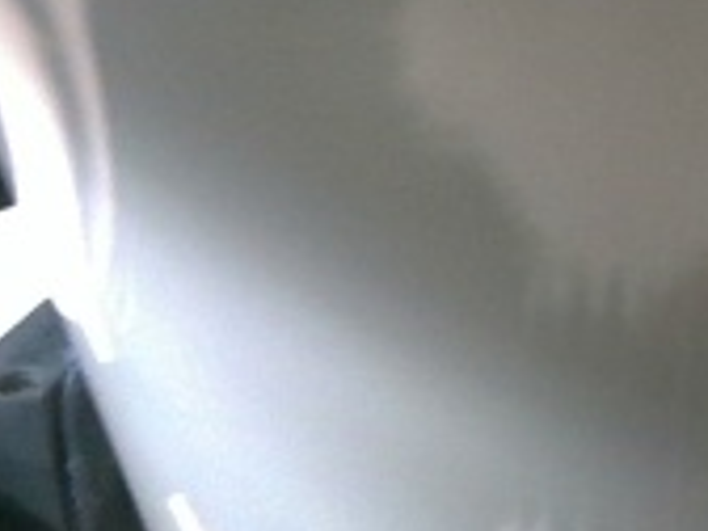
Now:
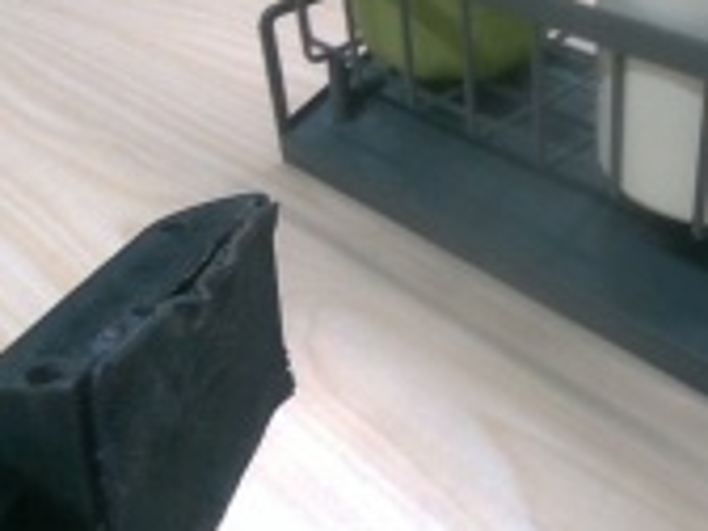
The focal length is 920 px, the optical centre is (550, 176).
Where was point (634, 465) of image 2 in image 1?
out of view
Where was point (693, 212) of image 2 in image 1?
out of view
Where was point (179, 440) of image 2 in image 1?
on the gripper
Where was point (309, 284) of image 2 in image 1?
out of view
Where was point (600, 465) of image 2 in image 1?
out of view
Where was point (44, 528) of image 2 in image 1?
on the gripper
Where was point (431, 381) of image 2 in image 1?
out of view
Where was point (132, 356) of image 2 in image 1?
on the gripper
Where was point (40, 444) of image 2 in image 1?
on the gripper
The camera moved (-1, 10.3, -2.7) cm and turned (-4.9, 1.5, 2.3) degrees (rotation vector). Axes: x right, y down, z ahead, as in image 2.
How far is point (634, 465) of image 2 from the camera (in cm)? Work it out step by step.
Same point in image 1: out of view, so can't triangulate
Depth ~ 23.7 cm
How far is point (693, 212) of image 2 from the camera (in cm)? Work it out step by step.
Same point in image 1: out of view, so can't triangulate
Depth ~ 23.9 cm
